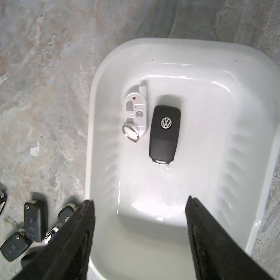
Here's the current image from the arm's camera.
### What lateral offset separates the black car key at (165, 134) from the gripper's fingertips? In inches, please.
Right by 1.2 inches.

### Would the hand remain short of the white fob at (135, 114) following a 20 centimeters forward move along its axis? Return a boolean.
False

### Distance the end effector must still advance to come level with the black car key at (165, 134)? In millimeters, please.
Approximately 109 millimeters.

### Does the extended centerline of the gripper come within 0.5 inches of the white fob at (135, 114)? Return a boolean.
False

